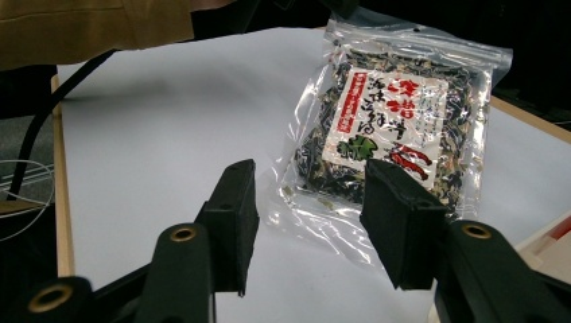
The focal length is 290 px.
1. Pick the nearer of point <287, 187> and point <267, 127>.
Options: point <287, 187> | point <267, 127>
point <287, 187>
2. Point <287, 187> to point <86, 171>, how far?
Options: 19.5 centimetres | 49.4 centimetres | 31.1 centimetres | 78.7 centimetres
19.5 centimetres
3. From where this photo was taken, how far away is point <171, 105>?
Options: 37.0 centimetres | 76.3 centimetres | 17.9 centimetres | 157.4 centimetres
37.0 centimetres
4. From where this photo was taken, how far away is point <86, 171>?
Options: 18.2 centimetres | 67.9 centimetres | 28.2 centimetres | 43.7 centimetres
28.2 centimetres
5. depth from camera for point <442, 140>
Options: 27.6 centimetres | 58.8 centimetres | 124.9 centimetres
27.6 centimetres
